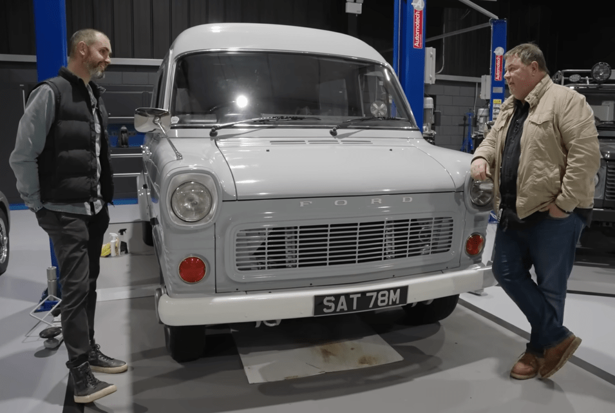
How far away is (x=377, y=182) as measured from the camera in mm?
2676

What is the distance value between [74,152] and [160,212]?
558mm

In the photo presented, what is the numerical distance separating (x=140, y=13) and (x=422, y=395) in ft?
32.6

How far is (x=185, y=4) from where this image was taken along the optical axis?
34.5ft

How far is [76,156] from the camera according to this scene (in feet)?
8.30

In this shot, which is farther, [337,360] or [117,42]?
[117,42]

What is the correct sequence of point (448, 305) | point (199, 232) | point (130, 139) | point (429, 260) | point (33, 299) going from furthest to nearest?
point (130, 139) → point (33, 299) → point (448, 305) → point (429, 260) → point (199, 232)

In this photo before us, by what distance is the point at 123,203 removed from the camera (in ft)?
31.6

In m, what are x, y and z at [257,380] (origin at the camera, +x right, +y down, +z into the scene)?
(-0.29, 1.01, 2.83)

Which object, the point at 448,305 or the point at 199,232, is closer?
the point at 199,232

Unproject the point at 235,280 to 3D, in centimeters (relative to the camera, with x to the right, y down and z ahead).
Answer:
(-37, 38, 250)

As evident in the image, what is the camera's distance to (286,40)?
3639mm

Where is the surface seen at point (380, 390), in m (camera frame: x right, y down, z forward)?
(0.42, 1.04, 2.75)

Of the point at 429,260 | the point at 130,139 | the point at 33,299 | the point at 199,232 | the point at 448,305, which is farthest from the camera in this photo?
the point at 130,139

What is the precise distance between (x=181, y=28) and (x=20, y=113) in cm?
369

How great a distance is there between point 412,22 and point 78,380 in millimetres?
4946

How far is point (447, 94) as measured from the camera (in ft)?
47.9

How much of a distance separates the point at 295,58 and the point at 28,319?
2863 mm

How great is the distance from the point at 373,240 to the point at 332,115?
1209 millimetres

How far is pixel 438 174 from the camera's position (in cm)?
288

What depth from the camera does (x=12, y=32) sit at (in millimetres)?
9328

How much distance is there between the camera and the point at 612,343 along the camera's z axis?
11.1ft

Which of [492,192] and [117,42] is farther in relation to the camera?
[117,42]
